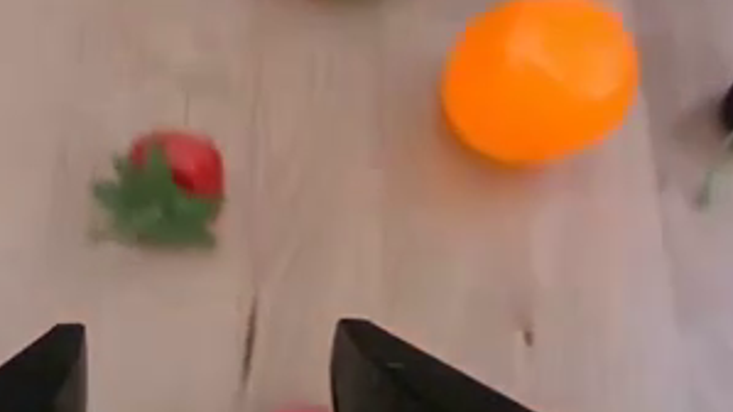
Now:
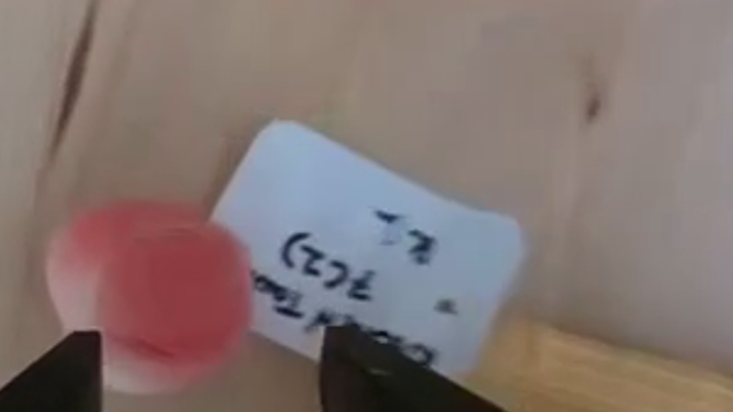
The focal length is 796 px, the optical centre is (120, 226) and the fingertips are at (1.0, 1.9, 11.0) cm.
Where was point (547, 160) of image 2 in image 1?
[513, 368]
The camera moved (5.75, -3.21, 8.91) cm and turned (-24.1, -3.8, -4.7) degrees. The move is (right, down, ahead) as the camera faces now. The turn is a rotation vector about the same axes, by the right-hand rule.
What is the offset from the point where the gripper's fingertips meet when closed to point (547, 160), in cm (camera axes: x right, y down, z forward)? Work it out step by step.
Same point in image 1: (513, 368)
Lens distortion: small
Without the rotation = (513, 368) rotated by (24.1, 3.8, 4.7) degrees = (584, 63)
Shift in y = 63 - 160 = -97 px
Pixels from centre = 63 - 226 = -163 px
Depth = (focal length * move down - pixels from centre * move ahead) / shift = (796 * (-3.21) - (-163) * 8.91) / (-97) = (-2555.16 - (-1452.33)) / (-97) = -1102.83 / (-97) = 11.4 cm
Right of the camera = (x - centre x) * depth / focal length = (547 - 120) * 11.4 / 796 = 6.1 cm
Down from the camera = (y - centre y) * depth / focal length = (160 - 226) * 11.4 / 796 = -0.9 cm
From the fingertips = (right, down, depth) - fingertips = (6.1, -0.9, 11.4) - (1.0, 1.9, 11.0) = (5.1, -2.8, 0.4) cm
Would the fingertips close on that exact spot? no
